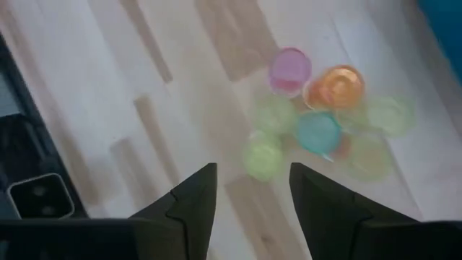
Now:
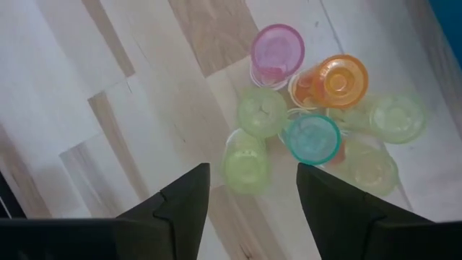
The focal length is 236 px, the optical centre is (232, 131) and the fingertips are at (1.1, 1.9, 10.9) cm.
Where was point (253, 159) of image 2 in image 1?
[269, 152]
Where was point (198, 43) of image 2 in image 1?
[225, 53]
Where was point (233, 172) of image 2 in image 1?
[253, 164]
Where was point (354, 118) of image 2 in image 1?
[357, 116]
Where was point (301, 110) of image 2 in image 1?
[313, 114]
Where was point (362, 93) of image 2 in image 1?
[359, 96]
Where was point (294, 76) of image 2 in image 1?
[307, 84]
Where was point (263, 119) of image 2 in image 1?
[276, 121]
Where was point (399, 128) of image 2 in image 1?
[391, 124]
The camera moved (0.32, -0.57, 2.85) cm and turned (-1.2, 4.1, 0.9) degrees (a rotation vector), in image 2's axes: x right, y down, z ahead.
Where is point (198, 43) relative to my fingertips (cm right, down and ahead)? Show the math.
Match in image 1: (225, 53)
Lens distortion: small, but the parallax is too slight for a reliable depth
Estimated depth: about 16.0 cm
Right of the camera = (x - centre x) * depth / focal length = (198 - 232) * 16.0 / 236 = -2.3 cm
Down from the camera = (y - centre y) * depth / focal length = (43 - 131) * 16.0 / 236 = -6.0 cm
From the fingertips = (right, down, depth) - fingertips = (-2.3, -6.0, 16.0) - (1.1, 1.9, 10.9) = (-3.4, -7.9, 5.1) cm
If I closed now, would that point be between the fingertips? no
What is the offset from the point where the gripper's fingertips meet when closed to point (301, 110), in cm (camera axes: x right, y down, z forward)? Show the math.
Match in image 1: (313, 114)
Lens distortion: small
Without the rotation = (313, 114) rotated by (1.2, -4.1, -0.9) degrees = (294, 108)
Shift in x = 294 - 301 = -7 px, too small to triangulate
Estimated depth: about 14.6 cm
Right of the camera = (x - centre x) * depth / focal length = (301 - 232) * 14.6 / 236 = 4.3 cm
Down from the camera = (y - centre y) * depth / focal length = (110 - 131) * 14.6 / 236 = -1.3 cm
From the fingertips = (right, down, depth) - fingertips = (4.3, -1.3, 14.6) - (1.1, 1.9, 10.9) = (3.2, -3.2, 3.7) cm
If I closed now, would that point be between the fingertips? no
